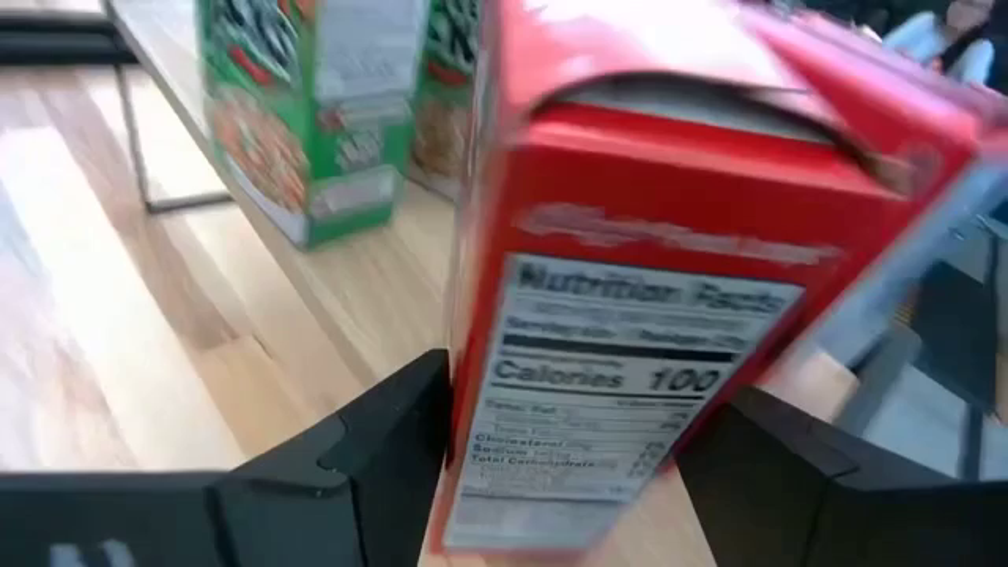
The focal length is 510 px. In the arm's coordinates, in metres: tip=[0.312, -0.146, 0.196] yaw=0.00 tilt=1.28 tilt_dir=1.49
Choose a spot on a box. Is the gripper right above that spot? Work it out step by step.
Box: at (309, 60)
Where the gripper would land: (560, 374)
Gap right in the picture ≈ -0.077 m
Gap up in the picture ≈ 0.078 m
Picture right, in the arm's axes = (cos(yaw), sin(yaw)) = (cos(0.00), sin(0.00)) = (1.000, 0.000)
Picture up, in the arm's axes = (-sin(yaw), cos(yaw)) = (0.000, 1.000)
Move = gap right * picture right + gap up * picture up = -0.077 * (1.000, 0.000) + 0.078 * (0.000, 1.000) = (-0.077, 0.078) m
Target = tip + move = (0.312, -0.146) + (-0.077, 0.078) = (0.235, -0.068) m
Length of the move = sqrt((-0.077)^2 + 0.078^2) = 0.110 m
Lined up (within 0.02 m)? 0.110 >= 0.02, so no
